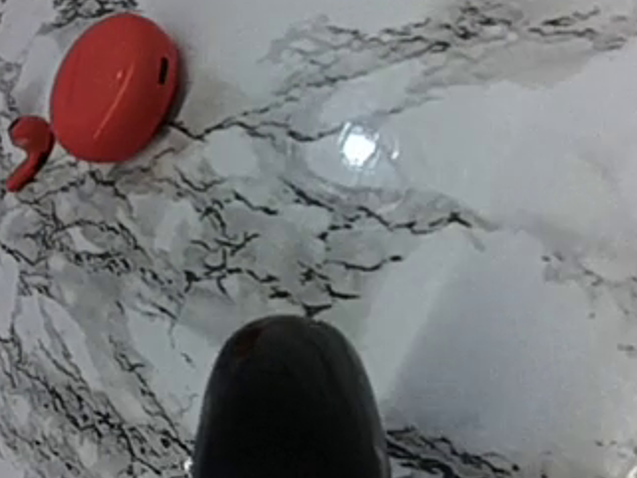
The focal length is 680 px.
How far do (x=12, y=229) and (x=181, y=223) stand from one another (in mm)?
96

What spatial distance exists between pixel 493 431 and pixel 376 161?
6.5 centimetres

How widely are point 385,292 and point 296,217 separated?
32mm

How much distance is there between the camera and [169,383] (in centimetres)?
17.7

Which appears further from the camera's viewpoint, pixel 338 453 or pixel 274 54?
pixel 274 54

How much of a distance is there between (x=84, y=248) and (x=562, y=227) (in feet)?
0.49

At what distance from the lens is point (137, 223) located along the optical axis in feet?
0.66

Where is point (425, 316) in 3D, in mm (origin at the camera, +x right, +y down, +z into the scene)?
(22, 16, 140)

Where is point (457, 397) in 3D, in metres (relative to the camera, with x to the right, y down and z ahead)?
(0.028, 0.031, 0.132)

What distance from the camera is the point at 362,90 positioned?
163 mm

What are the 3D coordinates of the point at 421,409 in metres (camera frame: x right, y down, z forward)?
(0.021, 0.035, 0.135)

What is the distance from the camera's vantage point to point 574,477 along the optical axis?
0.375ft

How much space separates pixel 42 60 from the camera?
263 millimetres

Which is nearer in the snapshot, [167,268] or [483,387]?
[483,387]

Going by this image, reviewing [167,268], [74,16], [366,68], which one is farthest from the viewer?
[74,16]

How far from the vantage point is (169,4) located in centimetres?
21.8

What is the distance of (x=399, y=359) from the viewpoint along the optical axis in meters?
0.14

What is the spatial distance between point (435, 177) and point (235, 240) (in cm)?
5.7

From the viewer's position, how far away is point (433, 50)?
15.3 centimetres

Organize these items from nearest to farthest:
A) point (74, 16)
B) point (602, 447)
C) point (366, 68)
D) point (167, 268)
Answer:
1. point (602, 447)
2. point (366, 68)
3. point (167, 268)
4. point (74, 16)

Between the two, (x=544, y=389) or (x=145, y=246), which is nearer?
(x=544, y=389)

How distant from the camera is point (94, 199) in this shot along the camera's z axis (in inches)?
8.49

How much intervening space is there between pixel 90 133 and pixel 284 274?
79 millimetres
